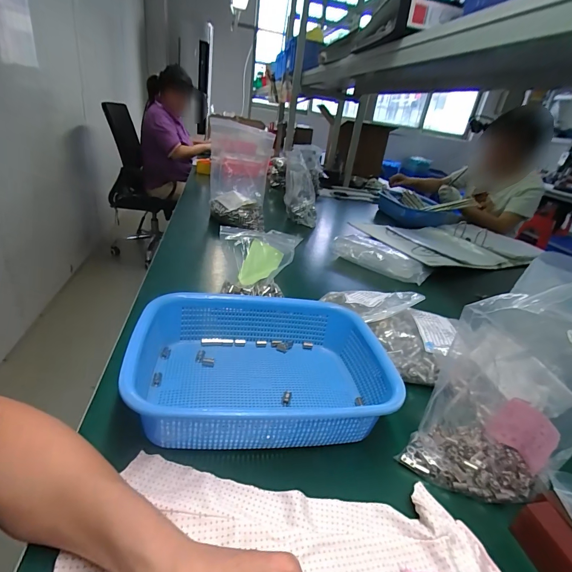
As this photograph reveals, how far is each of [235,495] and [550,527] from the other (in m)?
0.271

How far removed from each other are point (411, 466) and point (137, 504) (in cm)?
26.6

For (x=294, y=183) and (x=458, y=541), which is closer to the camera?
(x=458, y=541)

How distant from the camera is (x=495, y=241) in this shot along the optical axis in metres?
1.112

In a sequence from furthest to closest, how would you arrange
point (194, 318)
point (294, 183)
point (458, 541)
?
1. point (294, 183)
2. point (194, 318)
3. point (458, 541)

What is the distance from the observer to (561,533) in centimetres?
28.1

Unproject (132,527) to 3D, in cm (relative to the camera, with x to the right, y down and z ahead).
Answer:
(-9.7, 15.2, 21.2)

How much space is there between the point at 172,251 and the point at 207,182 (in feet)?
2.862

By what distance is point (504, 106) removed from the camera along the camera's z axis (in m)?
1.335

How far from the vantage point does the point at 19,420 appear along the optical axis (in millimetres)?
274

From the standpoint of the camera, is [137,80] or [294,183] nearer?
[294,183]

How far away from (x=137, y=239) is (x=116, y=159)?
1.942 feet

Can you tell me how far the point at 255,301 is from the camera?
47.5 cm

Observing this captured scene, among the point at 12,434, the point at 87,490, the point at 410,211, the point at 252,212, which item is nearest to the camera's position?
the point at 87,490

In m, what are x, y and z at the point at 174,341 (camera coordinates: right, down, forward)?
(-0.152, 0.075, 0.458)

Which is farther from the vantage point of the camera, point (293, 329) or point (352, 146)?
point (352, 146)

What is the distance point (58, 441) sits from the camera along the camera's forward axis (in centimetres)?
26.3

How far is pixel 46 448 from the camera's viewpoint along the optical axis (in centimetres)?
25.4

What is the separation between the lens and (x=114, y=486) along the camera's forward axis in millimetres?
236

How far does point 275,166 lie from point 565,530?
150.6 centimetres

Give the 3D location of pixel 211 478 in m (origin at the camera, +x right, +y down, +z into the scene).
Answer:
(-0.068, 0.176, 0.306)

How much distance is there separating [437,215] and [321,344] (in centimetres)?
97.0

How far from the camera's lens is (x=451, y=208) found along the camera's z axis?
4.097ft
